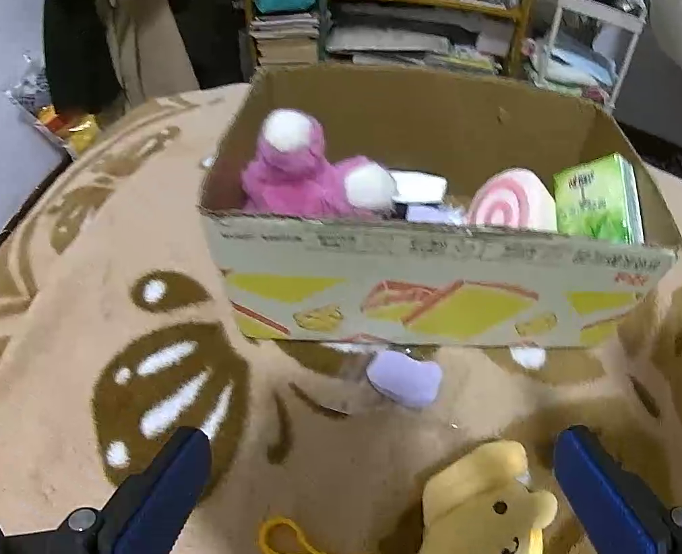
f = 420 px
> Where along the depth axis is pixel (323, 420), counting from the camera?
22.5 centimeters
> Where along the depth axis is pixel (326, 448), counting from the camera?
21.5 centimeters
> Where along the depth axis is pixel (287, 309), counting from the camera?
22.1 centimeters
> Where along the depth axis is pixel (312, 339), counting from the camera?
24.8 centimeters
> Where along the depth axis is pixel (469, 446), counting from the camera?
21.2 centimeters
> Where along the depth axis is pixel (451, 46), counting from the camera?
93.0 centimeters
